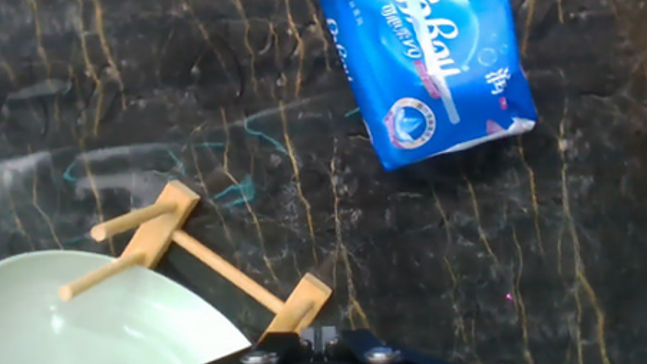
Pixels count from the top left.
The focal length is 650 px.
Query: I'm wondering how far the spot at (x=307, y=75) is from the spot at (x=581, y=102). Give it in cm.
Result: 17.4
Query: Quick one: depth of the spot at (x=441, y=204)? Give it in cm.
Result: 42.5
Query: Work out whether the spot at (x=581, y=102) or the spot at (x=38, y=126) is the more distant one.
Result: spot at (x=38, y=126)
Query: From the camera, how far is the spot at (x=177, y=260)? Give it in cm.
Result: 46.5
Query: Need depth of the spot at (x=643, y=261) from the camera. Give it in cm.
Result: 40.7
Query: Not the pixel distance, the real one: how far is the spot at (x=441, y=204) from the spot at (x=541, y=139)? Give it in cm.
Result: 7.5
